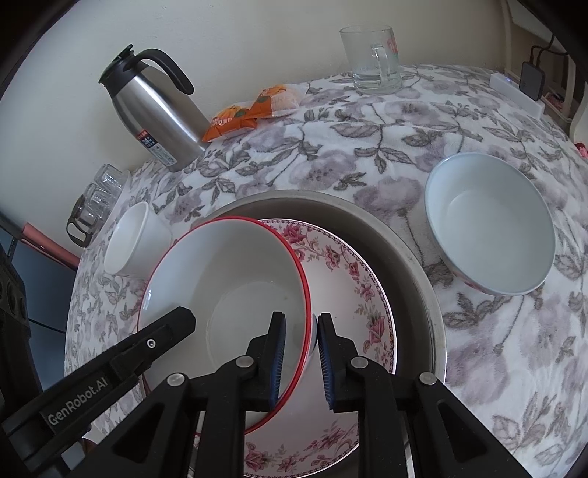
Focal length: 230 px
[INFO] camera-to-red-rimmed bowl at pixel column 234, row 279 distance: 15.0 centimetres.
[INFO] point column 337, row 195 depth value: 22.3 centimetres.
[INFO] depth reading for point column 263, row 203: 17.2 centimetres.
